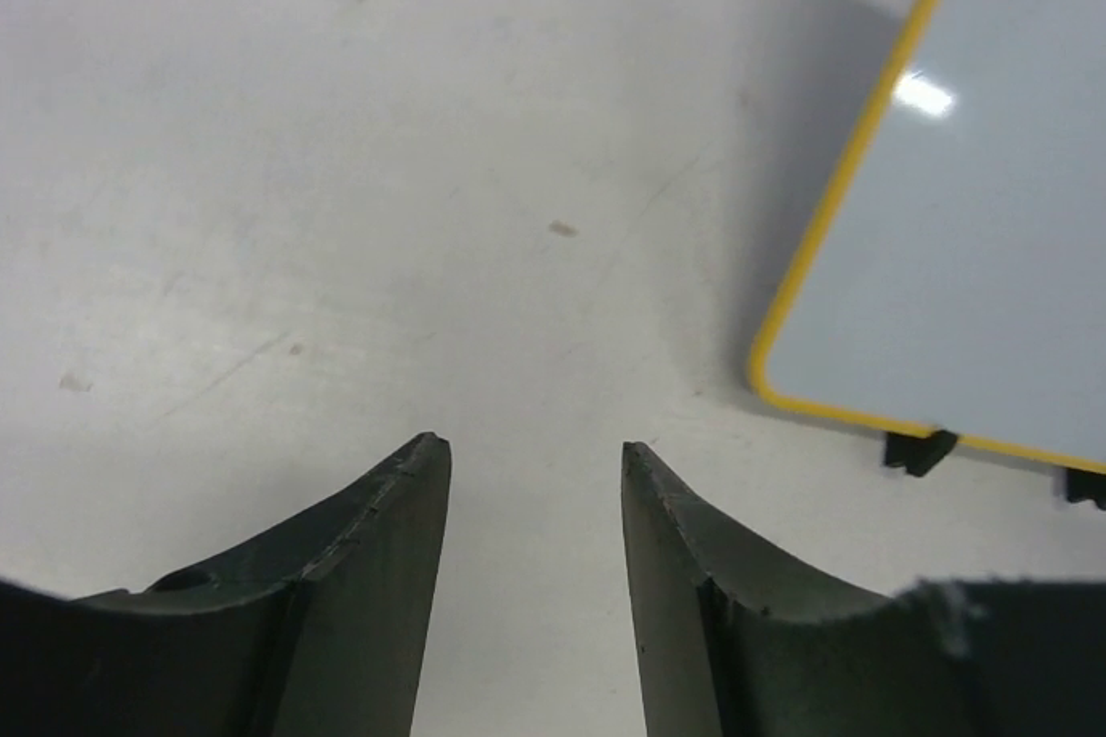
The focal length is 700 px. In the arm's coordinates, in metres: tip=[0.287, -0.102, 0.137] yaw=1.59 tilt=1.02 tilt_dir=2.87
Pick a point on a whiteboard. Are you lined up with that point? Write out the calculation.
Whiteboard: at (1005, 309)
Where the gripper would land if lowered vertically: (399, 440)
Gap right in the image ≈ 0.272 m
Gap up in the image ≈ 0.062 m
Image right, in the arm's axes = (cos(yaw), sin(yaw)) = (cos(1.59), sin(1.59)) = (-0.019, 1.000)
Image up, in the arm's axes = (-sin(yaw), cos(yaw)) = (-1.000, -0.019)
Move = gap right × image right + gap up × image up = 0.272 × (-0.019, 1.000) + 0.062 × (-1.000, -0.019) = (-0.067, 0.271) m
Goal = tip + move = (0.287, -0.102) + (-0.067, 0.271) = (0.220, 0.169) m
Length of the move = √((-0.067)² + 0.271²) = 0.279 m
Lined up (within 0.02 m)? 0.279 ≥ 0.02, so no
